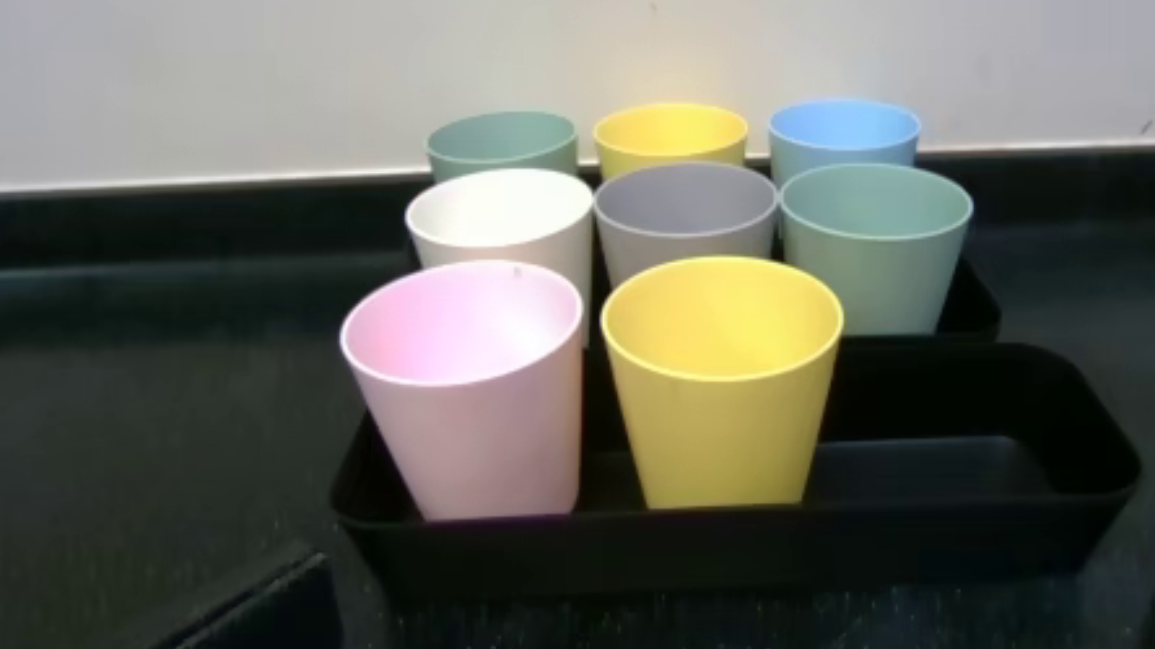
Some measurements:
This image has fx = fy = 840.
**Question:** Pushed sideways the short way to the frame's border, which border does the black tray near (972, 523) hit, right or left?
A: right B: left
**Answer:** A: right

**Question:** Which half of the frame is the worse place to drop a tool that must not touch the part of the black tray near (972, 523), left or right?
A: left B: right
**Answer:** B: right

